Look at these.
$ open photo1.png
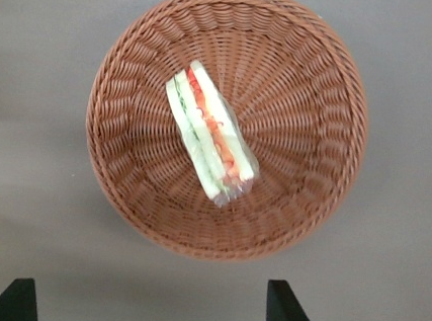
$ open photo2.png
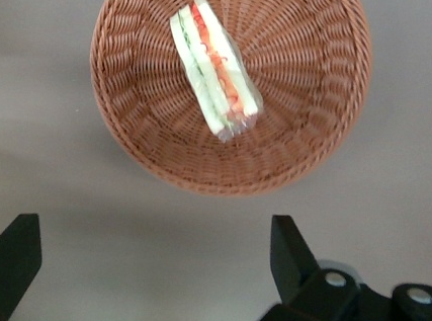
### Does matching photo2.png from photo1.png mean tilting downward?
yes

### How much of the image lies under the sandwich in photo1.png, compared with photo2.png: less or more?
less

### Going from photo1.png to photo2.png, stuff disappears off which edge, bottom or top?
top

